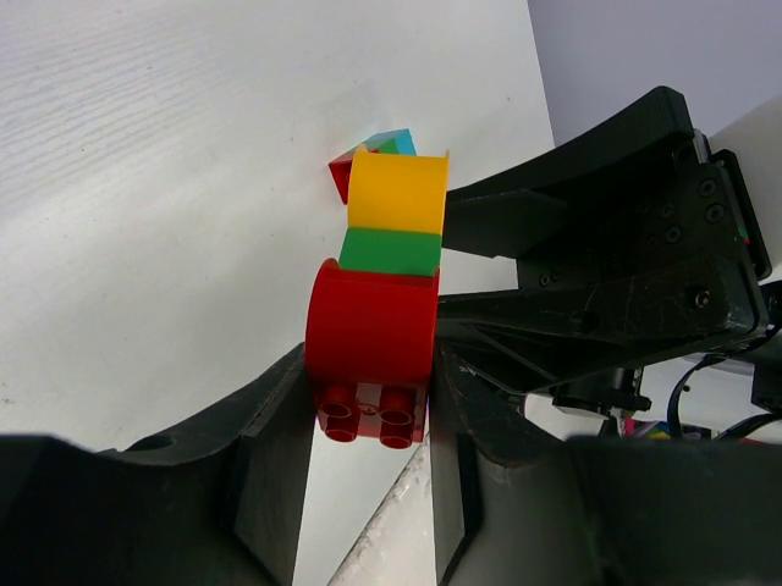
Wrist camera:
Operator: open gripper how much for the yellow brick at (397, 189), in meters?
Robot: 0.03 m
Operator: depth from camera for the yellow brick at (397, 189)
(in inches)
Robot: 6 in
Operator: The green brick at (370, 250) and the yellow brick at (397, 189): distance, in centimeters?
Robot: 2 cm
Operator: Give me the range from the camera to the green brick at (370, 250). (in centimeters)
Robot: 15 cm
